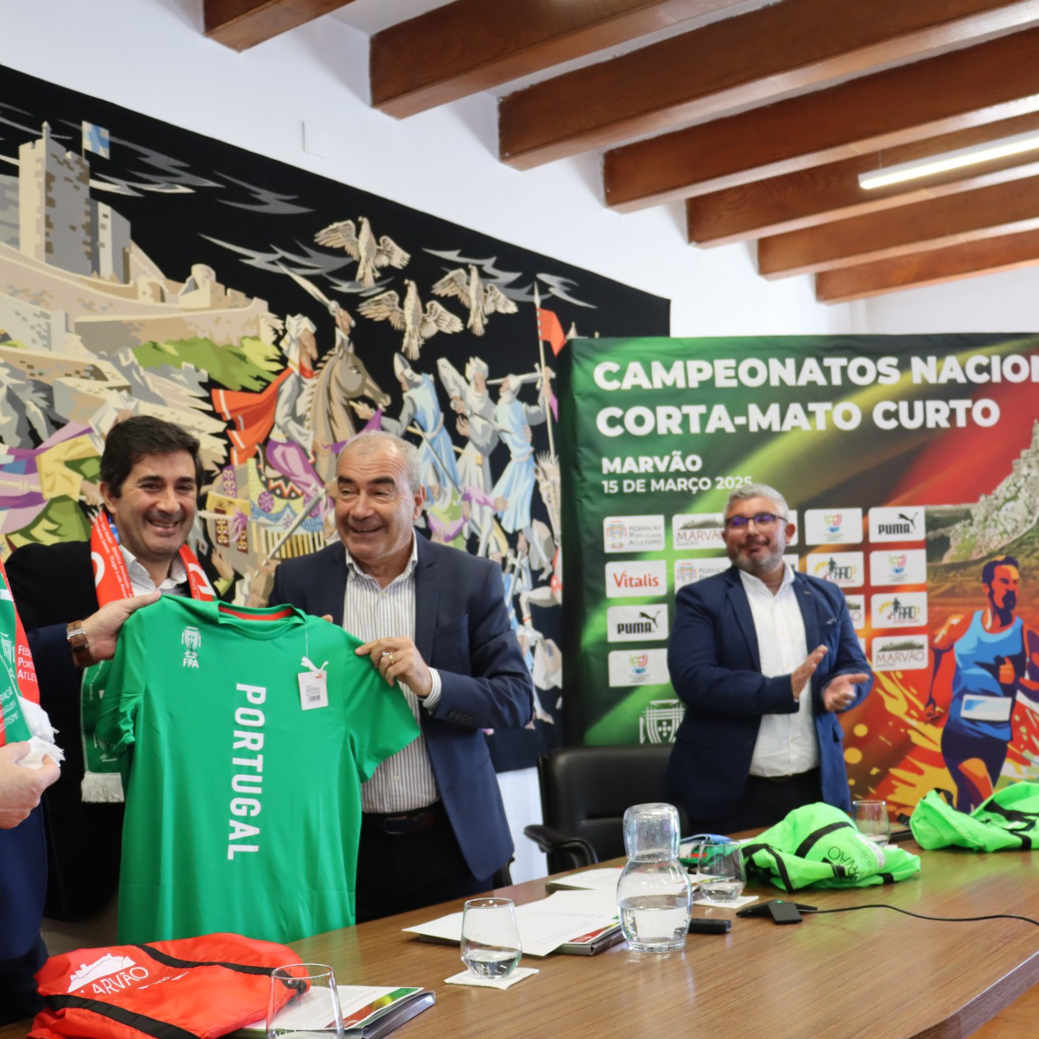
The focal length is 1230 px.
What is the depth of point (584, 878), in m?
2.41
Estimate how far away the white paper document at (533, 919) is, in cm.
204.1
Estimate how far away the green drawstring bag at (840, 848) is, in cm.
230.9
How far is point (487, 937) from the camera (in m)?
1.68
